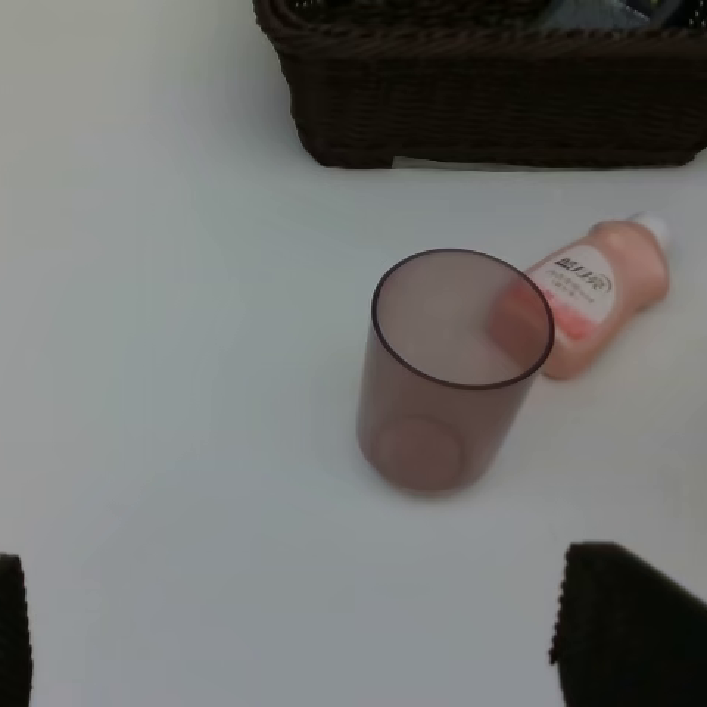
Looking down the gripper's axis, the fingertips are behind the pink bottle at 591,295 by 0.30 m.
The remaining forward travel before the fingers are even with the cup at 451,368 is 0.25 m.
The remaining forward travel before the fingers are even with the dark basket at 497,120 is 0.40 m.
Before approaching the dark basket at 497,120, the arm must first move 0.12 m right and 0.00 m up.
